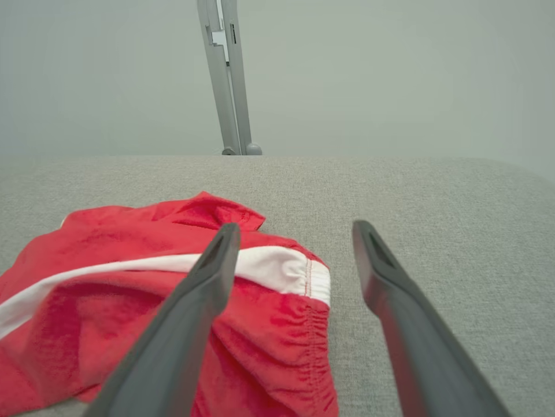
Which is more close to camera, the surface at (534, 388) or the surface at (187, 186)?
surface at (534, 388)

depth of the surface at (553, 392)
Report lengths in centimeters.
15.0

What's nearer the camera in this picture, the surface at (309, 397) or the surface at (341, 92)?
surface at (309, 397)

Could you estimate how far the surface at (207, 180) is from the camera, in centimeters?
34.8

How far do you reckon the surface at (534, 388) is from the surface at (553, 392), in centimeters?
1.1

If you stretched a string from the surface at (187, 186) straight to the surface at (341, 92), how long would it be, in centimeters?
44.7

distance from camera to the surface at (537, 329), in centimeters?
17.9

